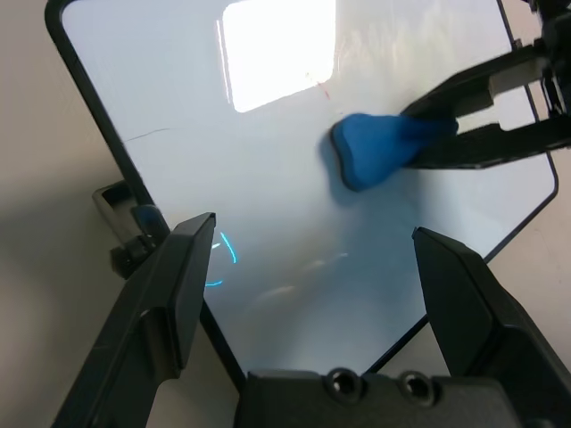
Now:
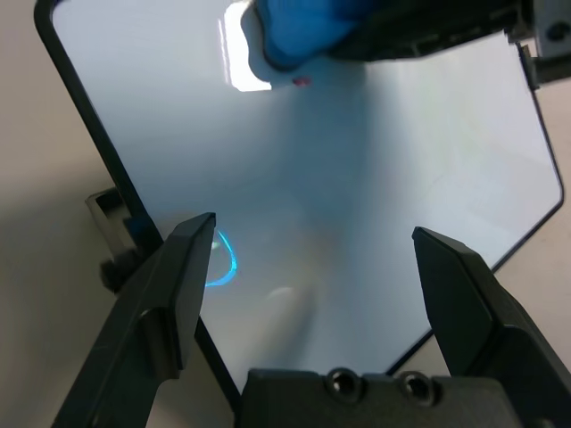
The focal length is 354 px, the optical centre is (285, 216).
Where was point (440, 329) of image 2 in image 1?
on the gripper
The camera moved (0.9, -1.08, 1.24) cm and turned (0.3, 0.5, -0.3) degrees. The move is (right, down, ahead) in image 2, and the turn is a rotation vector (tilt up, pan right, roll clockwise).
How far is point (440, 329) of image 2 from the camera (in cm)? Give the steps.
In image 1: it moves with the camera, so can't triangulate
Estimated depth ≈ 10.2 cm
